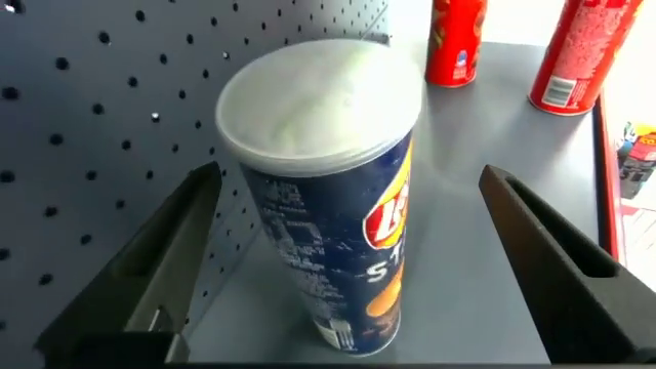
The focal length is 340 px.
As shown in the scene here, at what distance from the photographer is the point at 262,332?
269 millimetres

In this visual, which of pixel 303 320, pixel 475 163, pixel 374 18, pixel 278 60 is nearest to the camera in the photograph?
pixel 278 60

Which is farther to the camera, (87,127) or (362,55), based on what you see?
(87,127)

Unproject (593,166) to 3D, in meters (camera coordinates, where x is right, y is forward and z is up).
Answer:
(0.257, 0.318, 0.025)

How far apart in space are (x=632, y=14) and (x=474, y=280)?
27.9 cm

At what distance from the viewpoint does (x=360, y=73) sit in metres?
0.113

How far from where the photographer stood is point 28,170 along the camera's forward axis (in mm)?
162

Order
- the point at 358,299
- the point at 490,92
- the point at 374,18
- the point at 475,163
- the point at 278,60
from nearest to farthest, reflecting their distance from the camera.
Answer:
the point at 278,60 < the point at 358,299 < the point at 475,163 < the point at 490,92 < the point at 374,18

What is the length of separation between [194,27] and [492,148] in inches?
12.02

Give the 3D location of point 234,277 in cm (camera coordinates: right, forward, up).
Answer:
(-8.4, 30.4, -7.7)

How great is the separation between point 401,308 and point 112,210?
21.4 centimetres

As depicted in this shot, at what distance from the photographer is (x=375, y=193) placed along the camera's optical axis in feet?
0.376

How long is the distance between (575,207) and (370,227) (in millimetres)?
259

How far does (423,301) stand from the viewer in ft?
0.860

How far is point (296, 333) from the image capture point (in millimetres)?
264

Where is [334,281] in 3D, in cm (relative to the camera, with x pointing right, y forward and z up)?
(0.4, 15.3, -4.1)

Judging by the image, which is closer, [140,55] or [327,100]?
[327,100]

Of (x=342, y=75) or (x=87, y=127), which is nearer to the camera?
(x=342, y=75)

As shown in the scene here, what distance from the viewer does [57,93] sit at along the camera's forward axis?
0.549ft

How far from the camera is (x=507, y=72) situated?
0.443m

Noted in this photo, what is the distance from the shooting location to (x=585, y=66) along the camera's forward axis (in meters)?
0.335

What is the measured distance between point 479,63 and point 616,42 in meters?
0.171

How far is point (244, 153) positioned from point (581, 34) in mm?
377
